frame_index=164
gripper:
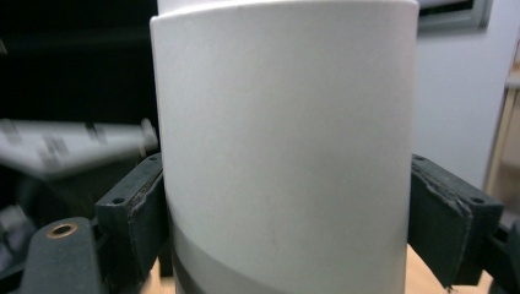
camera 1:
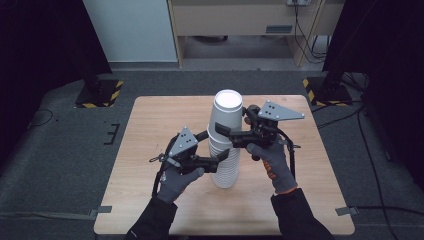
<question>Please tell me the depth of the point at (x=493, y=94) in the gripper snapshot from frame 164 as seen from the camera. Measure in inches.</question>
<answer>45.9 in</answer>
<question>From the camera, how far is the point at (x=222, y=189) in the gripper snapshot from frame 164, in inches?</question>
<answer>2.4 in</answer>
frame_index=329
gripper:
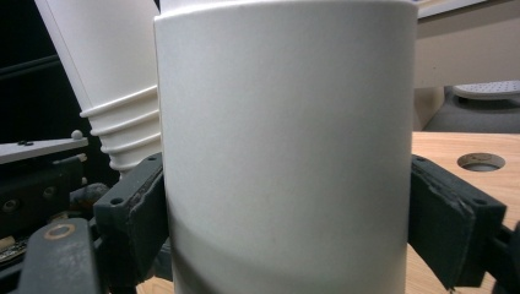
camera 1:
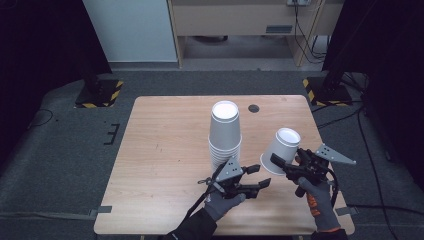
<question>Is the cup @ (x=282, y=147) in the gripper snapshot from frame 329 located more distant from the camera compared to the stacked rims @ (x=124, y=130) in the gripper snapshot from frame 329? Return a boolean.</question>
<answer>false</answer>
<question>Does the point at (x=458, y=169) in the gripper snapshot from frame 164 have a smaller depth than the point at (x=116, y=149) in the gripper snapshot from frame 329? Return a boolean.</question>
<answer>false</answer>
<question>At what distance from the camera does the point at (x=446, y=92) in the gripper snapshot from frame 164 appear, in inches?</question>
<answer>52.0 in</answer>
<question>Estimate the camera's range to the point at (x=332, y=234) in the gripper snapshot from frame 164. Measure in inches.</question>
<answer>2.4 in</answer>
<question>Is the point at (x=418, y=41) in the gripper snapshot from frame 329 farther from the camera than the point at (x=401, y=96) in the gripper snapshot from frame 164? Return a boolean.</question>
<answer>true</answer>
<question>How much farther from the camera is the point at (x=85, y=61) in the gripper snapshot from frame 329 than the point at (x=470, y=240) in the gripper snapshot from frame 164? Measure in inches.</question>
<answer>4.1 in</answer>
